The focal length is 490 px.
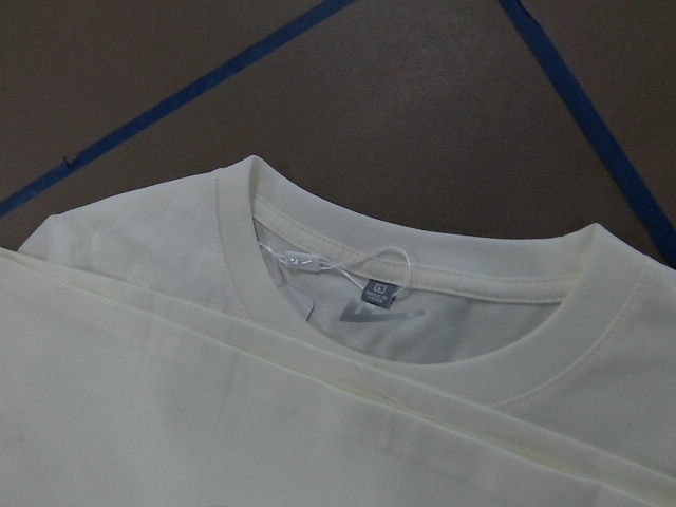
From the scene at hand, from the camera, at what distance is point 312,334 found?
23.7 cm

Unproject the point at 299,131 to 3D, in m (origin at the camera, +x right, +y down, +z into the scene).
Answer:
(-0.021, -0.064, 0.260)

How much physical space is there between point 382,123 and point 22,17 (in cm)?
27.4

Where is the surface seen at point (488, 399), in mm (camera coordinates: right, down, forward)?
(65, 64, 212)

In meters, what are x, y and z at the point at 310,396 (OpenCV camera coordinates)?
(-0.014, 0.068, 0.230)

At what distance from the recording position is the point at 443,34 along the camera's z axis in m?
0.25

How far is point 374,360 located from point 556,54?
16.7 centimetres

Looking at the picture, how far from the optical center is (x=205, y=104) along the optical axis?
280 mm

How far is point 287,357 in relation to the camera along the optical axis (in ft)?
0.78

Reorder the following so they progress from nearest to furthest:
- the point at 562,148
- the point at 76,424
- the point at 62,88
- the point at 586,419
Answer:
the point at 586,419 → the point at 562,148 → the point at 76,424 → the point at 62,88

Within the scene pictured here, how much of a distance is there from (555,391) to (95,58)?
0.32 metres

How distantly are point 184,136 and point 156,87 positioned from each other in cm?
4.0

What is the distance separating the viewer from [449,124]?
0.24 meters

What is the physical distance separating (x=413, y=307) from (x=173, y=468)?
0.14 metres

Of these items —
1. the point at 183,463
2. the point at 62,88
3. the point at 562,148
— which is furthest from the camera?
the point at 62,88

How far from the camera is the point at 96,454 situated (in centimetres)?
25.6

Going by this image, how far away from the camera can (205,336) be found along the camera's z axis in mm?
251

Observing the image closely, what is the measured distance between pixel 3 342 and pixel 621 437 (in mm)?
323

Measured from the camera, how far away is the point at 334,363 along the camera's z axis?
231 millimetres

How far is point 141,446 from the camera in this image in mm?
250

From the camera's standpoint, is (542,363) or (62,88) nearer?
(542,363)

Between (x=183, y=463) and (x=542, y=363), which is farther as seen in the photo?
(x=183, y=463)

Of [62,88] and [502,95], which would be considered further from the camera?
[62,88]
